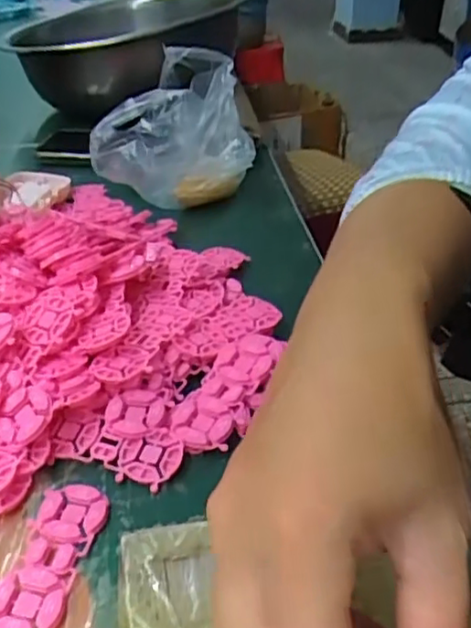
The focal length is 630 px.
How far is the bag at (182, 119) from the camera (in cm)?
56.3
